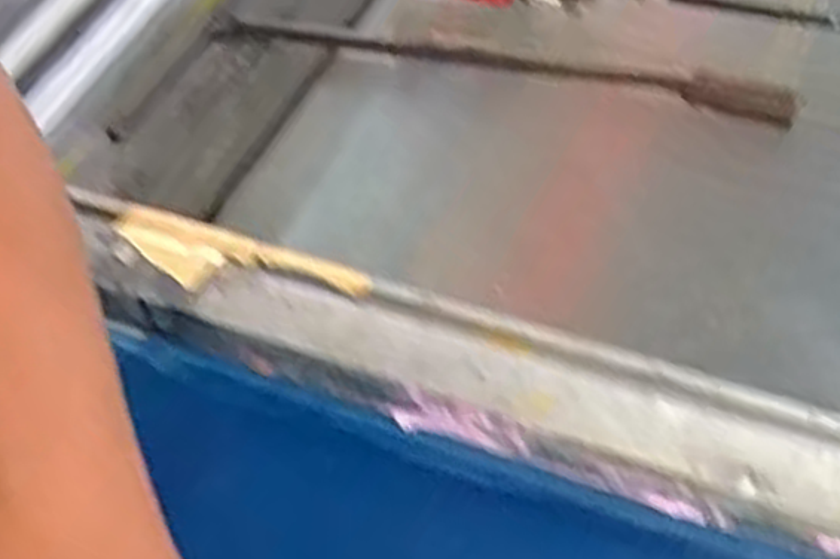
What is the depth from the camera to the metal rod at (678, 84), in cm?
50.0
